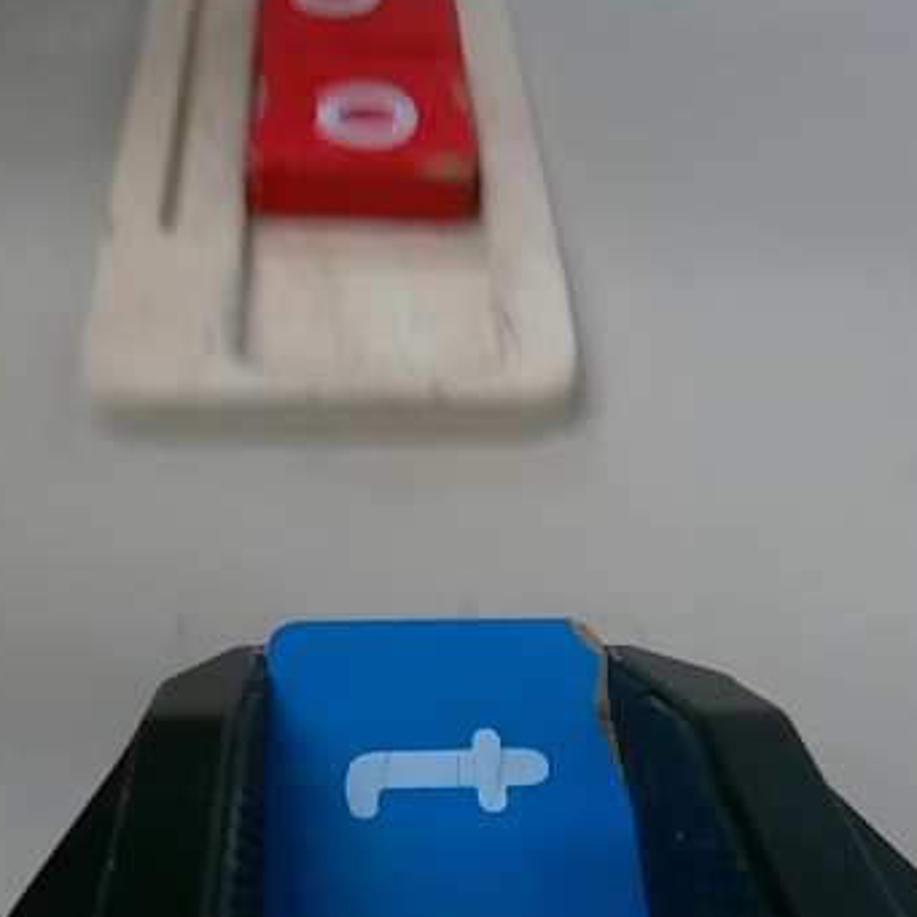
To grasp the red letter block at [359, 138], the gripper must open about 1.2 inches.
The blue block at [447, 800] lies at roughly 3.4 inches from the camera.
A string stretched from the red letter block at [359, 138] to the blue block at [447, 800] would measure 3.8 inches.
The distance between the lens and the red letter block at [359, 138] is 5.7 inches.
